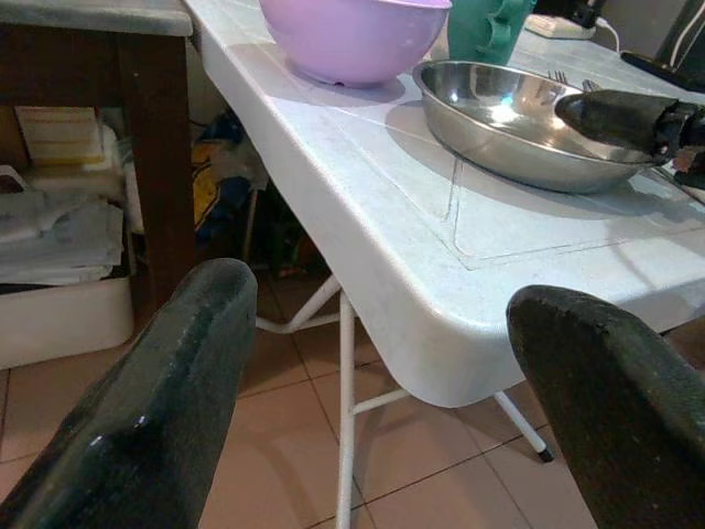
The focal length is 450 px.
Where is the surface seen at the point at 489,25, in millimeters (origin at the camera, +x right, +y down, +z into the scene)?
(111, -202, 377)

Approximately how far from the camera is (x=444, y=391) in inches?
7.55

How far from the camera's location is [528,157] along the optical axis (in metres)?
0.25

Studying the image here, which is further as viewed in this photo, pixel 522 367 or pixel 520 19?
pixel 520 19

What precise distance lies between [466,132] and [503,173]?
0.03 metres

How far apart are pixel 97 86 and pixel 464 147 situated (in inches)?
14.57

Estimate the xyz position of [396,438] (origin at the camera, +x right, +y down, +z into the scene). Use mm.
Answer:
(76, 351, 906)

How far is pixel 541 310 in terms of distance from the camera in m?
0.09

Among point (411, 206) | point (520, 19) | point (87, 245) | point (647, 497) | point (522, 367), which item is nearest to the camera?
point (647, 497)

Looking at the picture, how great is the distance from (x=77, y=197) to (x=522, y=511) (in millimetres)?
1056

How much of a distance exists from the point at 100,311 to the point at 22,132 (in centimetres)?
37.5

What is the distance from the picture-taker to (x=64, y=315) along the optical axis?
0.83 meters

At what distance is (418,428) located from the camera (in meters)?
0.93

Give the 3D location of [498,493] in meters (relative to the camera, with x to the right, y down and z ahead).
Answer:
(0.272, 0.445, 0.869)

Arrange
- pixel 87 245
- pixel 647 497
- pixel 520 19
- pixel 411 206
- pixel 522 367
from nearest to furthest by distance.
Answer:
pixel 647 497, pixel 522 367, pixel 411 206, pixel 520 19, pixel 87 245

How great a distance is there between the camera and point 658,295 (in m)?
0.22

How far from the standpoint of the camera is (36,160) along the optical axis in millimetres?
896

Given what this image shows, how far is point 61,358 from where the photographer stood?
898mm

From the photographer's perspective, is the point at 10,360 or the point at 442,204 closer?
the point at 442,204

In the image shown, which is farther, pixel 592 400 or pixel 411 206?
pixel 411 206

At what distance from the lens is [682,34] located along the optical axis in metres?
0.86

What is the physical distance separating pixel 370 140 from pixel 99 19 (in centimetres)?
28.0

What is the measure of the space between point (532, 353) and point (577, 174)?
19.9cm
